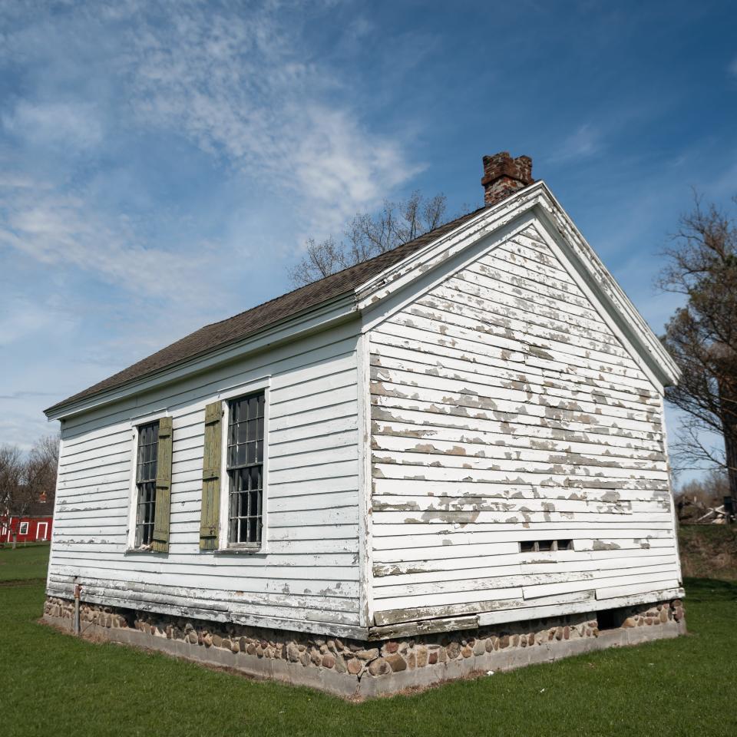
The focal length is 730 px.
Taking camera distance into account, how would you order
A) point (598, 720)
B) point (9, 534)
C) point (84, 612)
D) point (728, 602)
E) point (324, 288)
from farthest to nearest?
point (9, 534), point (728, 602), point (84, 612), point (324, 288), point (598, 720)

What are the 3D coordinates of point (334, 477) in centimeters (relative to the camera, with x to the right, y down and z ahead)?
(-39, 126, 837)

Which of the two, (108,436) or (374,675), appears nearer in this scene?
(374,675)

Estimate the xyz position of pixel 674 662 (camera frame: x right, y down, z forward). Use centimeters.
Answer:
(409, 393, 975)

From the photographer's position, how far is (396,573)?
8.02m

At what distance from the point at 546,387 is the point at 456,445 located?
2245mm

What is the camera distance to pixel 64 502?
14609 millimetres

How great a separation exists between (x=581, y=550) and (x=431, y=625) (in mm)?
3256

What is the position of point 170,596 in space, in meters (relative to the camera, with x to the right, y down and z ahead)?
(-2.94, 3.40, 10.85)

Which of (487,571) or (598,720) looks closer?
(598,720)

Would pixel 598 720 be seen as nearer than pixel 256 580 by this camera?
Yes

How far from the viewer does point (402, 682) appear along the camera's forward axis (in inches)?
312

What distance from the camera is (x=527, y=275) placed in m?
10.9

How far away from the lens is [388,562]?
26.2 feet

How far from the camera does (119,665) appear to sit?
9969 mm

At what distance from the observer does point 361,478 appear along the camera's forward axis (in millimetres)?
8023

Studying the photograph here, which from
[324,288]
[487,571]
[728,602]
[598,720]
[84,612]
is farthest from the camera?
[728,602]

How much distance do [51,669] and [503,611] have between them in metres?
6.07

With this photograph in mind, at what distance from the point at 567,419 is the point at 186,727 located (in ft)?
21.6

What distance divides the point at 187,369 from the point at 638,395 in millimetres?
7333

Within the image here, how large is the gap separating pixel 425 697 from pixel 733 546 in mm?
19306

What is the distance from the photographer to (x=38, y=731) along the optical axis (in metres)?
6.96

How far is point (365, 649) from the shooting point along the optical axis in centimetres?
774
